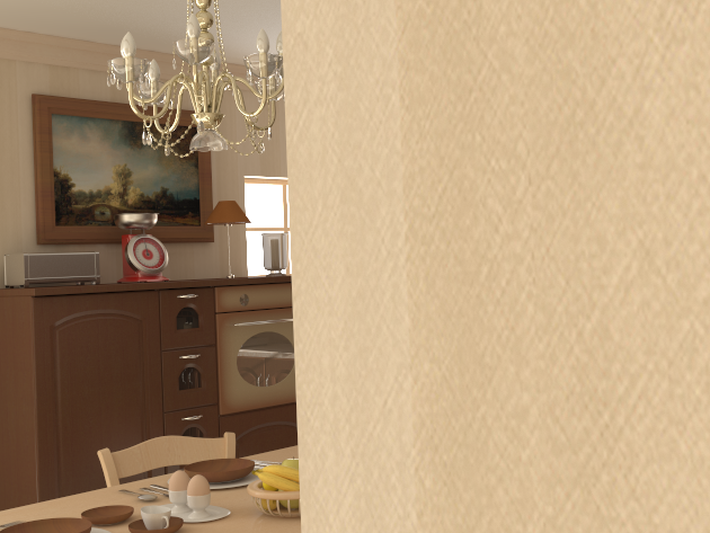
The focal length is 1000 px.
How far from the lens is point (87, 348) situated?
4.25 meters

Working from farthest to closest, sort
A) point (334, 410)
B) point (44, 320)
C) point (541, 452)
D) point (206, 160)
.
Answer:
point (206, 160) > point (44, 320) > point (334, 410) > point (541, 452)

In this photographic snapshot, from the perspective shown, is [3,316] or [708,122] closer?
[708,122]

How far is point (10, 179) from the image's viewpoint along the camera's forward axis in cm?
454

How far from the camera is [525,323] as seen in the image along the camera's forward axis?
0.88 ft

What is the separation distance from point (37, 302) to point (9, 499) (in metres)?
0.85

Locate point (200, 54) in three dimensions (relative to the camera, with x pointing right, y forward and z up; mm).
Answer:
(-374, 2432, 513)

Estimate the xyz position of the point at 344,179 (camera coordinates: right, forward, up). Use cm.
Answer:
(0, 31, 3)

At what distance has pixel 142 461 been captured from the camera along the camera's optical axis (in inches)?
130

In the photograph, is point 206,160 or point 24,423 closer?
point 24,423

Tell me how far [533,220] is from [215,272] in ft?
16.8

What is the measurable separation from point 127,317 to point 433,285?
4234mm

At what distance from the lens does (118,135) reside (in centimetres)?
491

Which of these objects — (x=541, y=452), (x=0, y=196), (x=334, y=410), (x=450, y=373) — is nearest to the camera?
(x=541, y=452)

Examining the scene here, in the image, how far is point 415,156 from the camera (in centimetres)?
29

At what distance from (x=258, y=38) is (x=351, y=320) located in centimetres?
227

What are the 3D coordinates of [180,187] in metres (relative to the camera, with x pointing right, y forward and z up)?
(-0.89, 5.17, 0.41)

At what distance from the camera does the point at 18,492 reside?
13.7 feet

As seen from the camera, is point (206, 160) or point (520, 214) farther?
point (206, 160)

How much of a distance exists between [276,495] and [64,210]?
2.67 meters

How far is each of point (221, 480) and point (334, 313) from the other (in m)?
2.65

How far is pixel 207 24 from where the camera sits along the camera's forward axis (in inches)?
104

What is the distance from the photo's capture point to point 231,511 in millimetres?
2581
